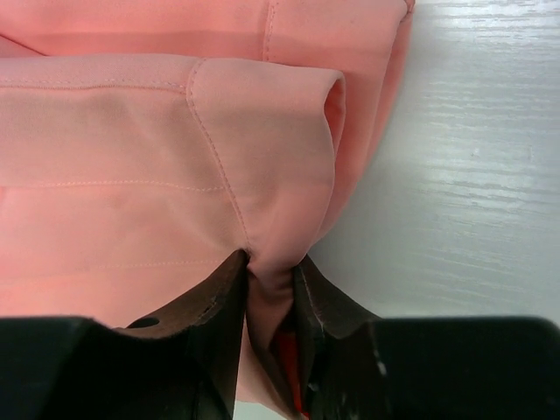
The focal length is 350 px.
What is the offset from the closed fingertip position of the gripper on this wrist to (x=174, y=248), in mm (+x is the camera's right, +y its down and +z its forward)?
(-42, -3, 3)

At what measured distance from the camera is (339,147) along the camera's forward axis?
12.2 centimetres

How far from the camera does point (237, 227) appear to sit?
0.134 meters

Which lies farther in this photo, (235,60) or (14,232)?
(14,232)

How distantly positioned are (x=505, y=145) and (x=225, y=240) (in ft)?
0.344

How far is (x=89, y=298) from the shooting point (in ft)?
0.563

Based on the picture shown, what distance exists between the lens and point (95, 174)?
0.149m

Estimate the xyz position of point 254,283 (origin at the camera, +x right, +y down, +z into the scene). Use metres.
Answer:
(-0.010, 0.027, 0.129)

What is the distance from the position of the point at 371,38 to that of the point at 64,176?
0.453 ft

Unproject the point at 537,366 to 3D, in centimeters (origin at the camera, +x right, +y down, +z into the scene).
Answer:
(2.3, 1.4, 3.1)

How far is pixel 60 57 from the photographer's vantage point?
130 mm

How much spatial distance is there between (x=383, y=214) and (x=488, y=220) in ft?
0.119

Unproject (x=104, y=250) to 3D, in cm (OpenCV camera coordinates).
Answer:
(-8.4, 1.8, 16.3)

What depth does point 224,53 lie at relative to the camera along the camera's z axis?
0.129 meters

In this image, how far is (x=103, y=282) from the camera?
168 mm

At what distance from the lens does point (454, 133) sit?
114mm

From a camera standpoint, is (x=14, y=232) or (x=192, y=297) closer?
(x=192, y=297)

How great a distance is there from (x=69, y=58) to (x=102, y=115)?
0.082 feet

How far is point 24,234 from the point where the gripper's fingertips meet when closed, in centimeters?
12.3

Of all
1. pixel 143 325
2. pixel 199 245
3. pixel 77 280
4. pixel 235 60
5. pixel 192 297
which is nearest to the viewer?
pixel 143 325

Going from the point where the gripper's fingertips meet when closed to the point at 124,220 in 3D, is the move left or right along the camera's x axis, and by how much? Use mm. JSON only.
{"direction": "left", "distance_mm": 65}

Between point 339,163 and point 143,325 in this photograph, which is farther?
point 339,163

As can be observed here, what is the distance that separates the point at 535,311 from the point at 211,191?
0.437 feet

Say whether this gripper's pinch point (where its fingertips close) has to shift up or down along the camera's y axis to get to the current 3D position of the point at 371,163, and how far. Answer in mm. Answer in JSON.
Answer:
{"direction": "up", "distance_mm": 37}

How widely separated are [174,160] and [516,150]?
12.0 centimetres

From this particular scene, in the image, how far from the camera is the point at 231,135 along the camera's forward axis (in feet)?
0.373

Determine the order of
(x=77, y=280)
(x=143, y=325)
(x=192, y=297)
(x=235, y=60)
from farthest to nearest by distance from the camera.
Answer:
(x=77, y=280), (x=235, y=60), (x=192, y=297), (x=143, y=325)
